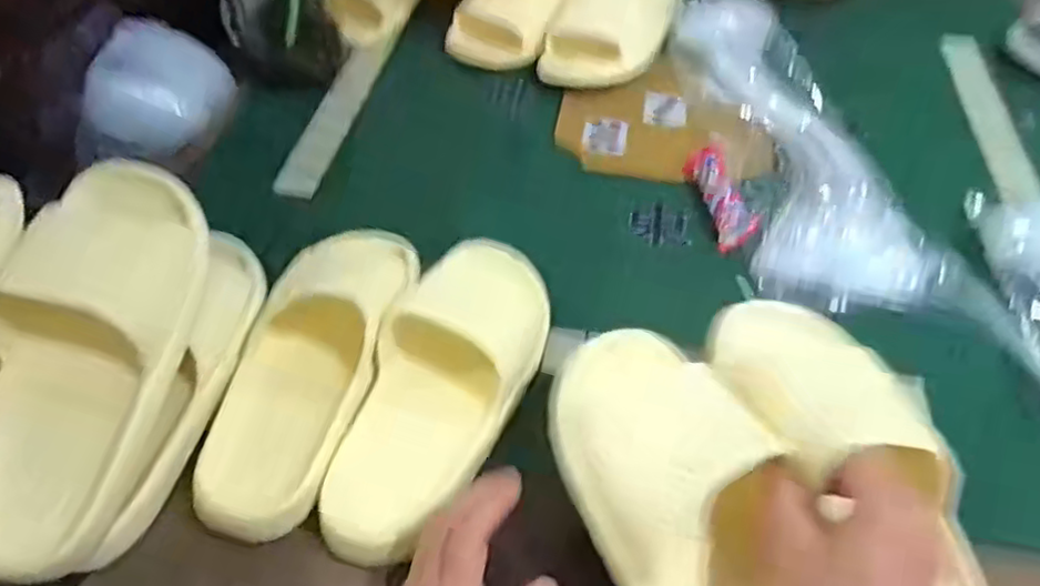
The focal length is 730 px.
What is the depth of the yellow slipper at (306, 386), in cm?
49.5
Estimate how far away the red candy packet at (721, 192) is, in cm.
65.2
